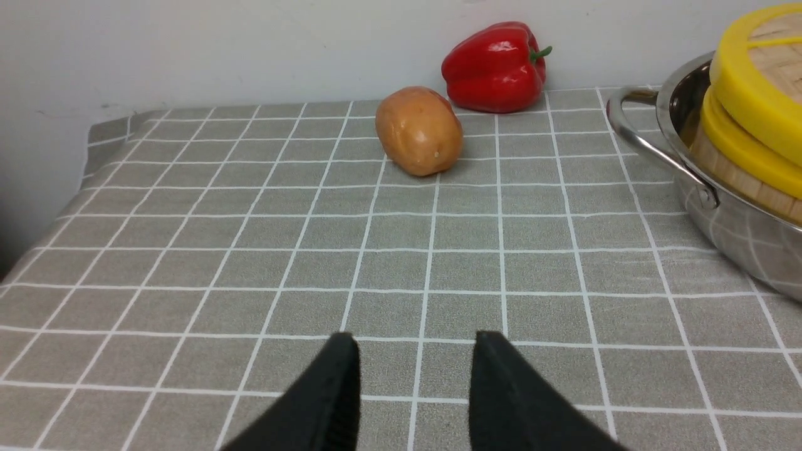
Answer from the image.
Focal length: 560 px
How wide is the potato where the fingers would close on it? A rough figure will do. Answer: approximately 6 cm
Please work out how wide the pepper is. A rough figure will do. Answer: approximately 9 cm
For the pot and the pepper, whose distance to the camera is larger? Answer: the pepper
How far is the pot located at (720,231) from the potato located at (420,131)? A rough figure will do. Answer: approximately 20 cm
